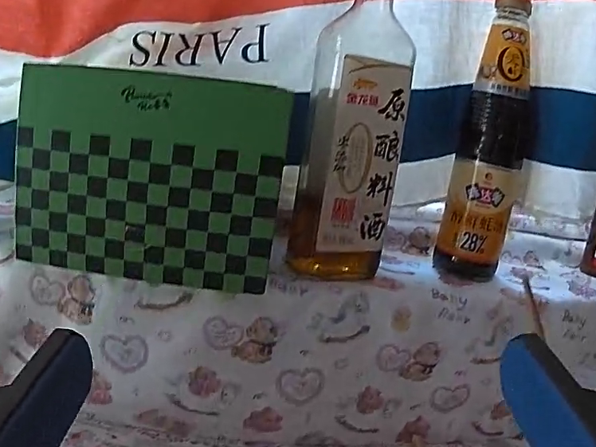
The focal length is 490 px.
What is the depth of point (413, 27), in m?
0.37
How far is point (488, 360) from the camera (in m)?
0.37
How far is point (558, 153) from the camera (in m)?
0.36
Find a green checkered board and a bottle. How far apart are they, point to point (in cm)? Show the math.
Green checkered board: at (150, 205), depth ≈ 29.3 cm
Bottle: at (358, 104), depth ≈ 32.8 cm
Gap in the image plane ≈ 14.9 cm
Depth gap = 32.8 - 29.3 = 3.5 cm
Total distance = √(gap in the image plane² + depth gap²) = √(14.9² + 3.5²) = 15.3 cm
